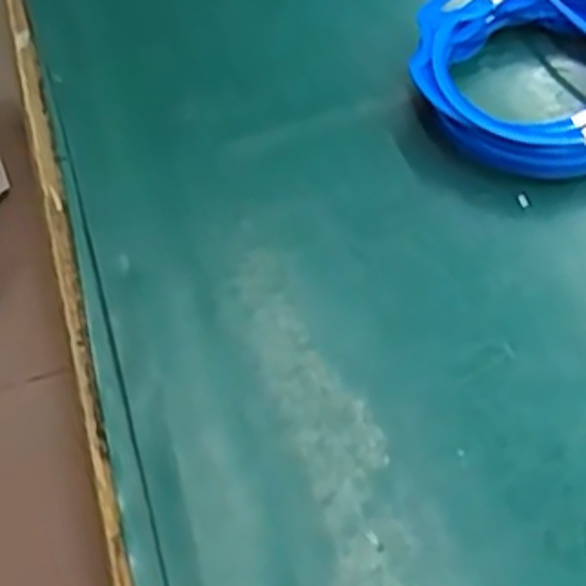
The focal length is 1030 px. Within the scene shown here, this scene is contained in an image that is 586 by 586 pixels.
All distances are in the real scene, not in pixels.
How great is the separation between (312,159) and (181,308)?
0.087 meters

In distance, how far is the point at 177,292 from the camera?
386mm

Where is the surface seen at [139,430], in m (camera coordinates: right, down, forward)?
(-0.053, 0.047, 0.363)

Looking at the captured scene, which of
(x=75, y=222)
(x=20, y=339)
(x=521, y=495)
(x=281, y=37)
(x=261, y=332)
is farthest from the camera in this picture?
(x=20, y=339)

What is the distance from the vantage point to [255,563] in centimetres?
33.2

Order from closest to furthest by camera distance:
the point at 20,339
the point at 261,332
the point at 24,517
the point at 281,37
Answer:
1. the point at 261,332
2. the point at 281,37
3. the point at 24,517
4. the point at 20,339

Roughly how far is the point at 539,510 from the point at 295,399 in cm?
8.9

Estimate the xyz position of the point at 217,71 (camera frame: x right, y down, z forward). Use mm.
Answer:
(-34, -99, 456)

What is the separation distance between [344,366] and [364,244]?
53mm

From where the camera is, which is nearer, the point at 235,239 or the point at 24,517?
the point at 235,239

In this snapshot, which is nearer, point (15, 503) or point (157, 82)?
point (157, 82)

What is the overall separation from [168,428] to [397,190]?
0.429 ft

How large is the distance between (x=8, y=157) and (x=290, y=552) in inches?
48.11

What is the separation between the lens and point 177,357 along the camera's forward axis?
37.5 cm

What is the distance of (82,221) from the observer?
415 millimetres

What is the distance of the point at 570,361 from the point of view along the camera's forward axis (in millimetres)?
363

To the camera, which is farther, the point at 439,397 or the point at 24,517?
the point at 24,517

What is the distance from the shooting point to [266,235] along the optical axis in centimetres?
39.7

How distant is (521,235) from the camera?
0.399 m

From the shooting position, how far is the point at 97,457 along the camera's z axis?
1.195 ft

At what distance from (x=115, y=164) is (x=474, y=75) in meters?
0.161

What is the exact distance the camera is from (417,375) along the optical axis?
0.367m

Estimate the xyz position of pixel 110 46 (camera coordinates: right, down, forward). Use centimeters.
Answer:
(-8.5, -11.5, 47.5)
